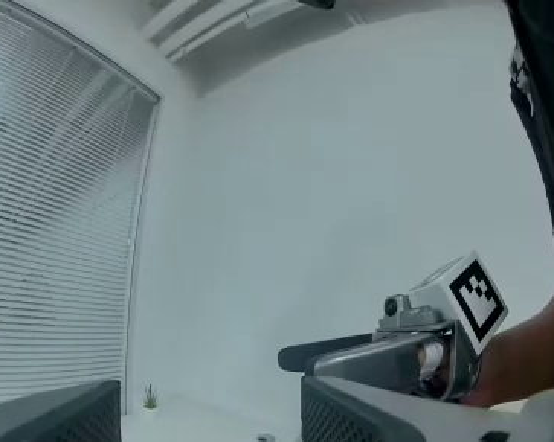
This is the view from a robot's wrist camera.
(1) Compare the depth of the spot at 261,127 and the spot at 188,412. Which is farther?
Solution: The spot at 261,127.
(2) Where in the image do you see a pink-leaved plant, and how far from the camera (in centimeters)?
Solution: Not in frame.
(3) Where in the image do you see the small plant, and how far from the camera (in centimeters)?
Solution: 151,398, 62.4 cm
